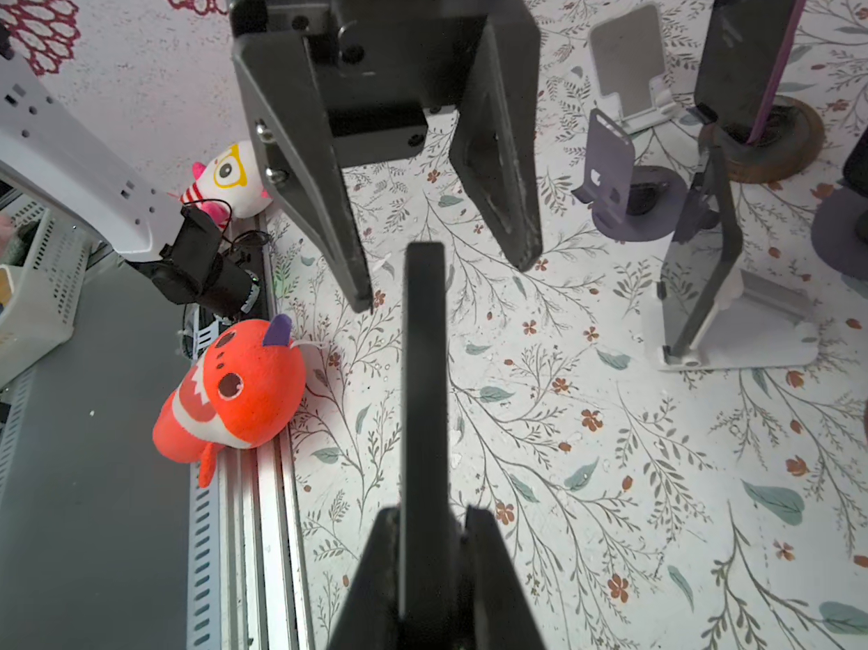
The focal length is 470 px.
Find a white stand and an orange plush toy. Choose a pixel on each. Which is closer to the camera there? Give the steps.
White stand: pixel (758, 331), depth ≈ 33.9 cm
Orange plush toy: pixel (234, 401), depth ≈ 42.0 cm
Comparison: 33.9 < 42.0
Closer to the camera: white stand
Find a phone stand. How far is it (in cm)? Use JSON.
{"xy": [866, 241], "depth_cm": 34.5}
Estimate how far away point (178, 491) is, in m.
0.508
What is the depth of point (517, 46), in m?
0.159
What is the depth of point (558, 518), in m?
0.346
